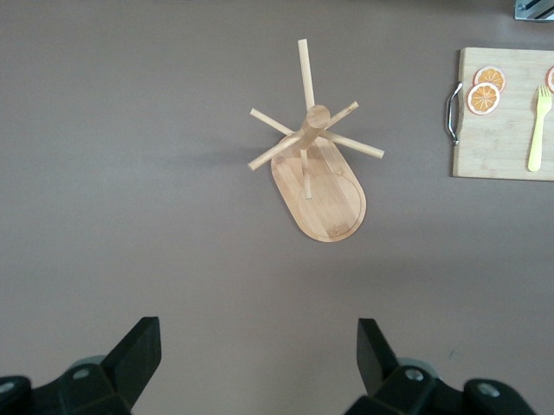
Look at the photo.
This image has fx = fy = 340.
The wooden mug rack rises 28.8 centimetres from the tabletop.
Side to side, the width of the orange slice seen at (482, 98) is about 6.0 centimetres.
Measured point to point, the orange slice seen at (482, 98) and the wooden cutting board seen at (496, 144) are 8.9 centimetres apart.
